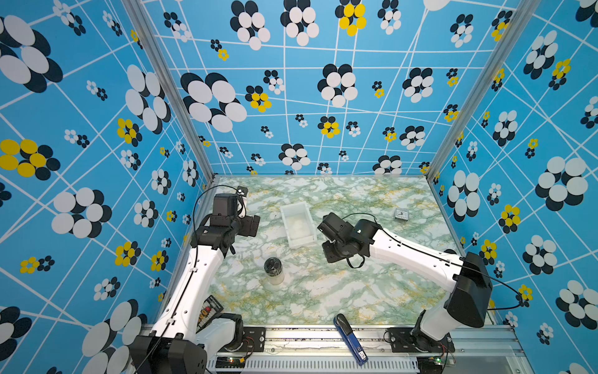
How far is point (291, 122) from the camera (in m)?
1.03
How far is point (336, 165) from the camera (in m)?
1.23
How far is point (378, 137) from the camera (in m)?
1.09
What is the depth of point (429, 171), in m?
1.22
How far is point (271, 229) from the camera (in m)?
1.02
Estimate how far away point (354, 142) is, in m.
1.11
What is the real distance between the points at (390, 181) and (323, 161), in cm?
36.5
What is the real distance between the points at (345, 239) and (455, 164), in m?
0.80
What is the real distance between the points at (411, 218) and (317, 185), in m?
0.47
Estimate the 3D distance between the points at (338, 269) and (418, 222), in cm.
44.1
